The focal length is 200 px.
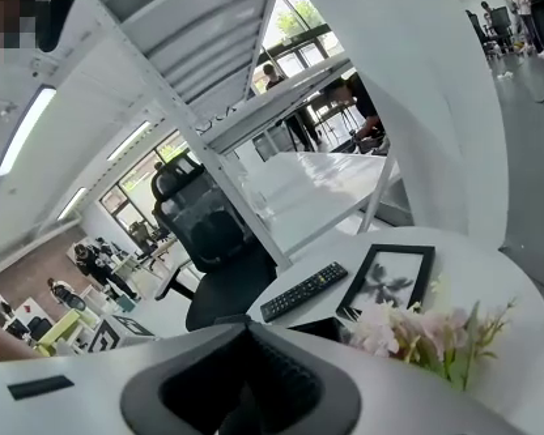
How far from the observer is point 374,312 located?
16.8cm

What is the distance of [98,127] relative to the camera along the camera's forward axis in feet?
8.53

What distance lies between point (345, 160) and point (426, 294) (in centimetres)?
89.0

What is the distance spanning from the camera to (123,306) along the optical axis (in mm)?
2723

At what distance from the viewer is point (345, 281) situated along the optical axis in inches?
13.27

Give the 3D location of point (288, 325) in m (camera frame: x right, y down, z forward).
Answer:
(0.032, 0.193, 0.323)

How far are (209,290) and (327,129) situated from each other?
351.0cm

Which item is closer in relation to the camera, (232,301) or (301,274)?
(301,274)

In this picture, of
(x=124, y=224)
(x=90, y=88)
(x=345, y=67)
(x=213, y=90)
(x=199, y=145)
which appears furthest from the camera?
(x=124, y=224)

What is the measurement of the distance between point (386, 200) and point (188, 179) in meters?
1.15

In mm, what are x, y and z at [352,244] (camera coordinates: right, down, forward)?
(169, 56, 400)

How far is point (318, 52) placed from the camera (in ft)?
11.35

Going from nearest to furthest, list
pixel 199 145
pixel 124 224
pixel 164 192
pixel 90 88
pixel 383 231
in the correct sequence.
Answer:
pixel 383 231 < pixel 199 145 < pixel 164 192 < pixel 90 88 < pixel 124 224

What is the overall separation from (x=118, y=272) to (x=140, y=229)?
116.8 cm

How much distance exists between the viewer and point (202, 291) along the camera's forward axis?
1.06m

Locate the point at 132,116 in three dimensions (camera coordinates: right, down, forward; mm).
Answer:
(-2575, -1955, 2998)

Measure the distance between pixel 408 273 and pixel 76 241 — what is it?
598.3 centimetres

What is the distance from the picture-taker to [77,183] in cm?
318.2

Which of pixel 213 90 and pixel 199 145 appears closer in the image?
pixel 199 145

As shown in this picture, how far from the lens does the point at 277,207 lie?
96.1 centimetres

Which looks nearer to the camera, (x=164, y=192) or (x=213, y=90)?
(x=164, y=192)

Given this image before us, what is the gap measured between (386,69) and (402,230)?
35.0cm

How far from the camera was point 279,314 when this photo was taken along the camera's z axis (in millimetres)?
340
